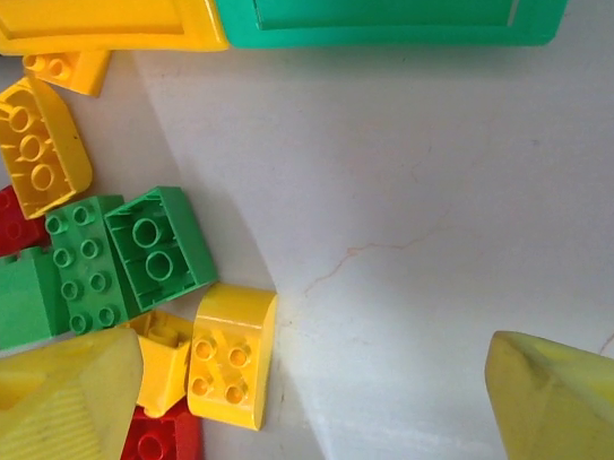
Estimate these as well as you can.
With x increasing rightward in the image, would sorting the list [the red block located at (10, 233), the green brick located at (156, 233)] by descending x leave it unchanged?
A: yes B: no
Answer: B
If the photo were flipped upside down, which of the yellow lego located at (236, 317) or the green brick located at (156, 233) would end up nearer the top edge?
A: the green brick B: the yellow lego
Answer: B
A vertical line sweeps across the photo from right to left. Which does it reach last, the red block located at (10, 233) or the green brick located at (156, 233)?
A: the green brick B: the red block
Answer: B
